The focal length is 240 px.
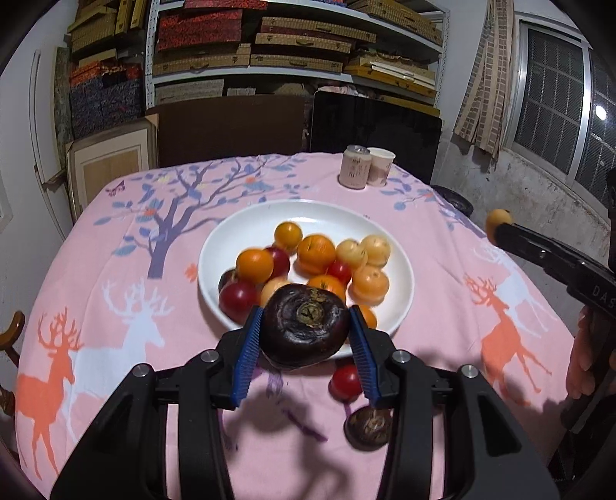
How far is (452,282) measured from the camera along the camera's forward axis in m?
0.302

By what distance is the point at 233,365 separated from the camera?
0.246ft

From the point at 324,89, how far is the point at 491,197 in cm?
127.9

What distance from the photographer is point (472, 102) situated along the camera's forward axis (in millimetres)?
1024

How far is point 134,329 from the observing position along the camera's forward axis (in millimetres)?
200

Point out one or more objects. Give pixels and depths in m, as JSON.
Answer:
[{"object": "dark purple round fruit", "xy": [303, 329], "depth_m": 0.103}, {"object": "white plate", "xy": [400, 250], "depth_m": 0.302}, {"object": "red tomato", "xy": [345, 380], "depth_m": 0.177}]

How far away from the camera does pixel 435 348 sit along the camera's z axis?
0.741ft

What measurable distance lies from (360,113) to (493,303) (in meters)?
1.267

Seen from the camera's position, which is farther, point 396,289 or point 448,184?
point 448,184

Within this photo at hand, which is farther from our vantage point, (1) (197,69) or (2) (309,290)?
(1) (197,69)

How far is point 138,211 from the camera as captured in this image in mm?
371

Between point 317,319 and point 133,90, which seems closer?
point 317,319

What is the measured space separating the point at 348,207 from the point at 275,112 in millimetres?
1011

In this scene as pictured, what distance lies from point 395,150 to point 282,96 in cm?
80.2

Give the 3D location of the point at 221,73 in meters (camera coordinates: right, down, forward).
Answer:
(-0.439, -0.956, 0.928)

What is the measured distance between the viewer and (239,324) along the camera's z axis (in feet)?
0.675

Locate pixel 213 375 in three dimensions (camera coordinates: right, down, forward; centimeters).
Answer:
(-3.2, 4.2, 7.0)

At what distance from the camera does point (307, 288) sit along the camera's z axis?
0.396 ft
